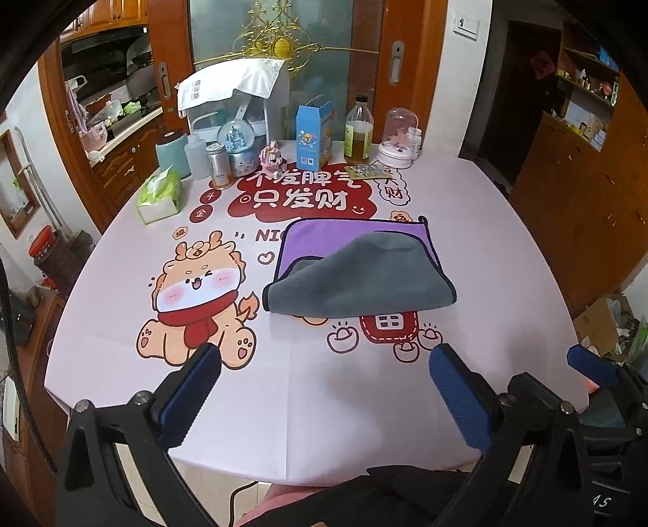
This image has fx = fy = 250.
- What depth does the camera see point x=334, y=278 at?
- approx. 0.362 metres
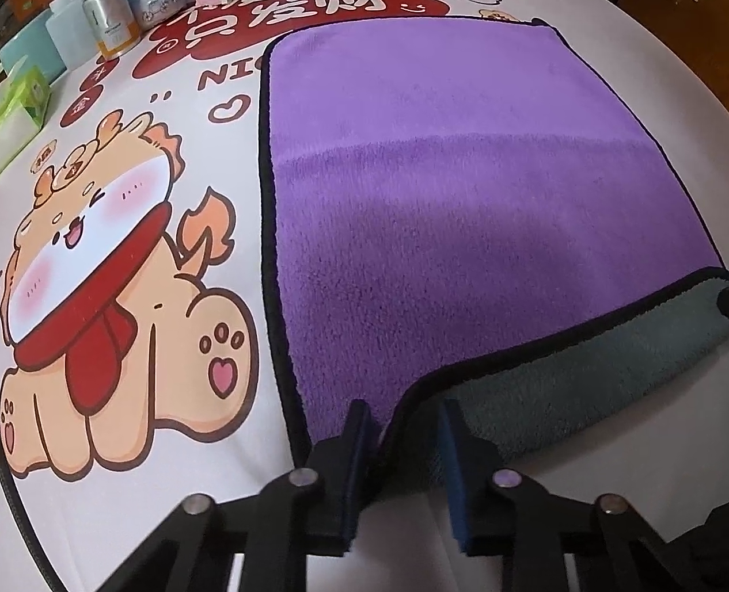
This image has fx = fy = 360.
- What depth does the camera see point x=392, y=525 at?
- approx. 0.114 metres
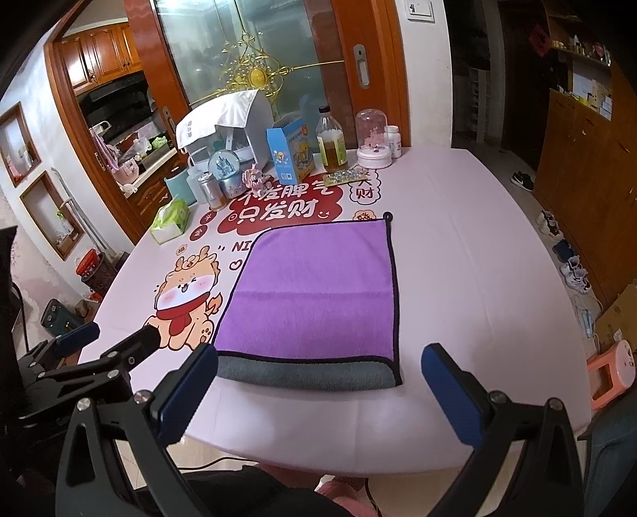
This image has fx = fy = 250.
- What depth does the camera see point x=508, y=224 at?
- approx. 0.416 metres
